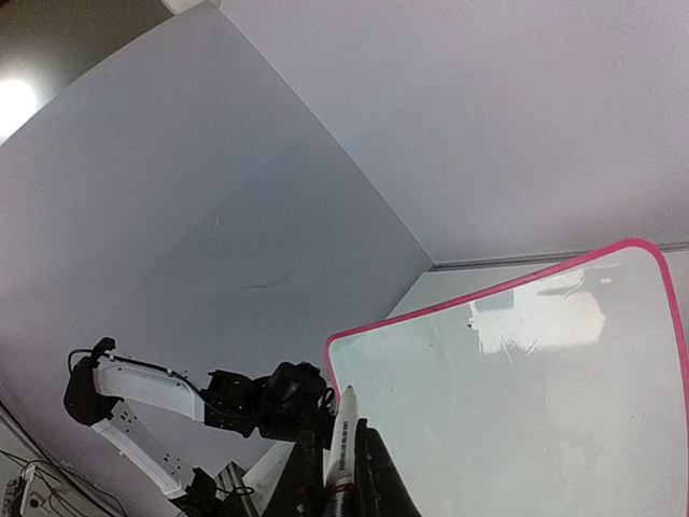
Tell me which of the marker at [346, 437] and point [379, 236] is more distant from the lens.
point [379, 236]
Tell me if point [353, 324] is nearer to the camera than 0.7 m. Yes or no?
No.
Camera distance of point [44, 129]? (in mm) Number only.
636
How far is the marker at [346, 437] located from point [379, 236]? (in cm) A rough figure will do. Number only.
90
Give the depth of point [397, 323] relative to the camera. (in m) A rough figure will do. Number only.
0.34
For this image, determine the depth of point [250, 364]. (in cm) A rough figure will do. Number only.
81
